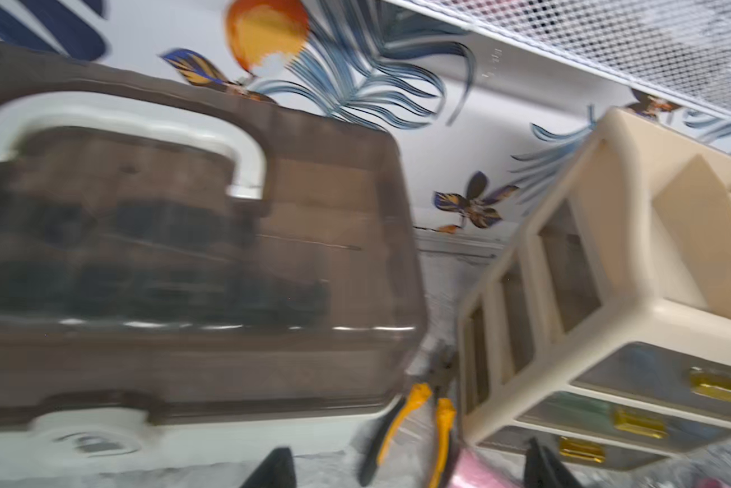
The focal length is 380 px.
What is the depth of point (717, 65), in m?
0.261
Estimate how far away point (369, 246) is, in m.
0.223
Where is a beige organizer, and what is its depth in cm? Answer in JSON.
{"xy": [662, 322], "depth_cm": 21.5}
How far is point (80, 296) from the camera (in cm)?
15.5
